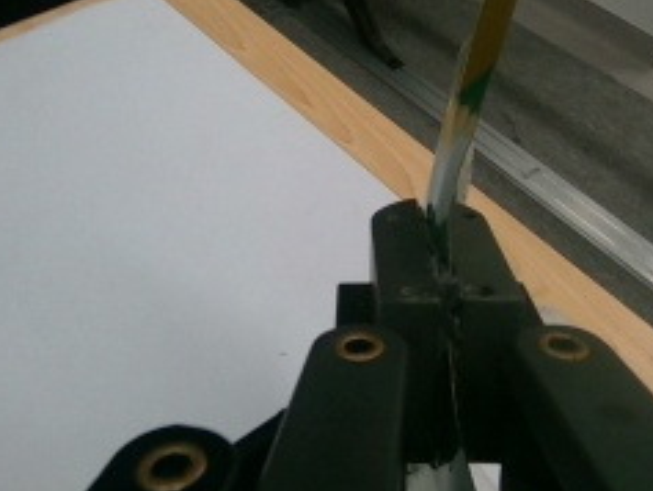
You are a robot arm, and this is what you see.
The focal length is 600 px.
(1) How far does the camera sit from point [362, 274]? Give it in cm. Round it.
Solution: 37 cm
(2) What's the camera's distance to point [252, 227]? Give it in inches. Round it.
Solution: 15 in
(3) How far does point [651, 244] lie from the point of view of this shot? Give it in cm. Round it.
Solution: 114 cm
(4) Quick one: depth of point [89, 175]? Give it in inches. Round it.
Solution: 16 in
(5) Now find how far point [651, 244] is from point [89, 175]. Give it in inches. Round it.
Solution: 43 in
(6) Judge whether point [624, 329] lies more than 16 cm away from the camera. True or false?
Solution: True
